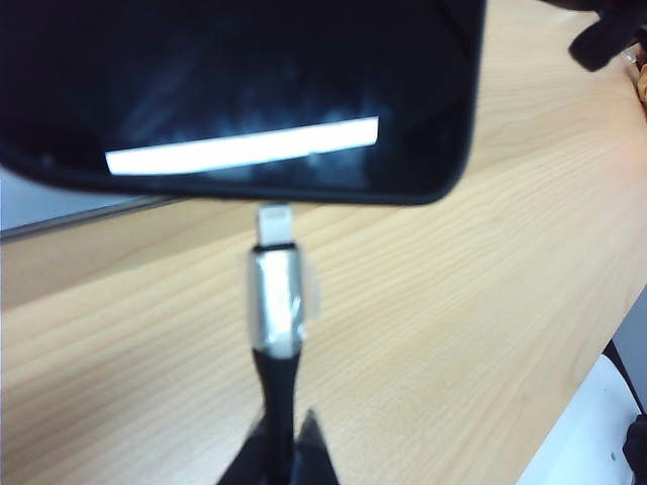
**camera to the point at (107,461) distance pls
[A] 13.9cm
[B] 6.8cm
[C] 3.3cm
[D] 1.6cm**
[A] 13.9cm

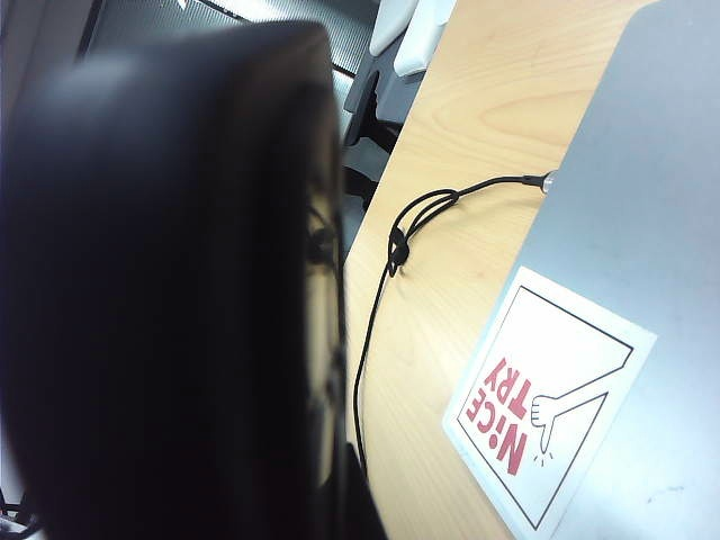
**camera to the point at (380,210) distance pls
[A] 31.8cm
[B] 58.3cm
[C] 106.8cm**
[B] 58.3cm

